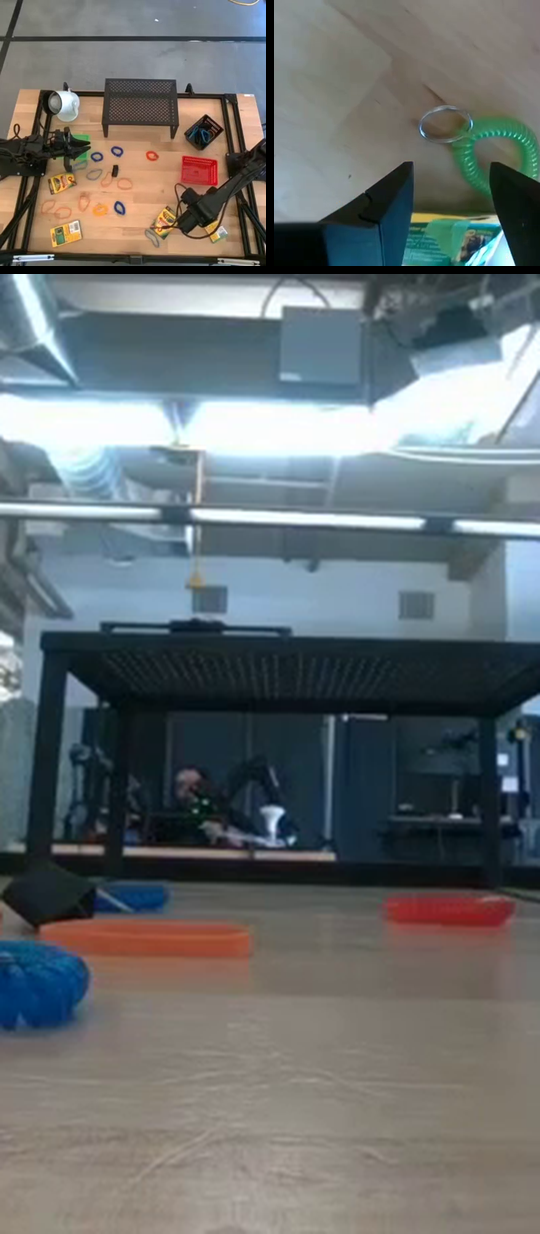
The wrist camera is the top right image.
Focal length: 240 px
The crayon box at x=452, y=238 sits 46 mm from the gripper's fingertips.
